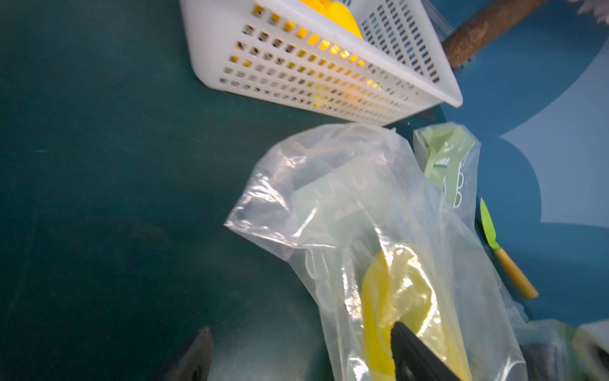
- Looking at the image, is the white perforated basket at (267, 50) situated on the gripper's left or right? Tell me briefly.
- Left.
- camera to the white perforated basket distance pls
(in centimetres) Tell me briefly.
- About 15.1 cm from the camera.
- As the gripper's camera sees it, which way, up or down, to aim at the white perforated basket? Answer in a sentence.
- Shift up, then it points at the white perforated basket.
